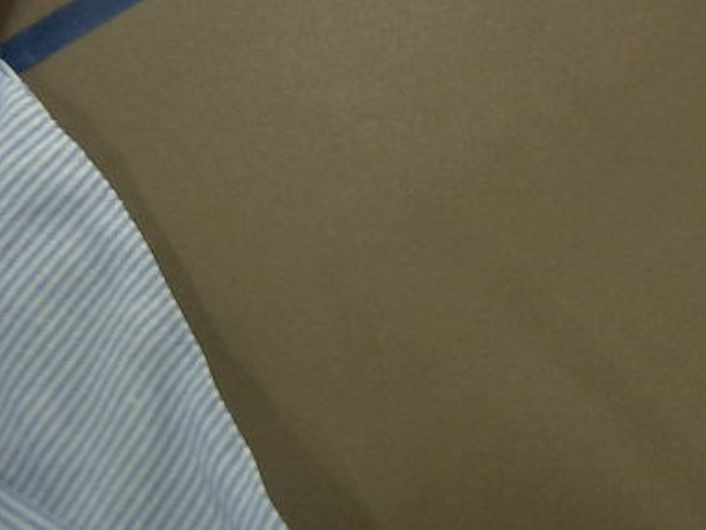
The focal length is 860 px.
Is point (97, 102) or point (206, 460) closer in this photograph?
point (206, 460)

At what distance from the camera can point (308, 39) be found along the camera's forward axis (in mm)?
191

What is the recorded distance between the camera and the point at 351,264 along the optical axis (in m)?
0.176

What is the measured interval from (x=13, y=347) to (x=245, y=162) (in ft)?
0.201

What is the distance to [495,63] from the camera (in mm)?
186

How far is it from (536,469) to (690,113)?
80 mm

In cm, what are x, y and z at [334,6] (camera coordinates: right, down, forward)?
(-0.4, -5.8, 19.3)

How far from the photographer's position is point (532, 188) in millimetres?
178

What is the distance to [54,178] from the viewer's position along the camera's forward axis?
7.09 inches

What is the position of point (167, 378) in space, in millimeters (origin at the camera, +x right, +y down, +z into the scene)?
(-37, 23, 168)

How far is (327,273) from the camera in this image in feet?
0.579

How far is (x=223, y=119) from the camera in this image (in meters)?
0.188

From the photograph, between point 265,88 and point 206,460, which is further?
point 265,88

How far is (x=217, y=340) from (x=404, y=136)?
58mm

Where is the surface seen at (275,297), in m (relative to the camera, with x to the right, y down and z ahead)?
(-0.016, 0.007, 0.176)

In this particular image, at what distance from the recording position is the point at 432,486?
164 millimetres

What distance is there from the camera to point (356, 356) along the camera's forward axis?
171 mm

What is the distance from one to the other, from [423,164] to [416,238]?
0.054 ft

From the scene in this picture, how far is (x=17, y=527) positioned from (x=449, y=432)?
3.41 inches

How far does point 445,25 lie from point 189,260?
2.99 inches
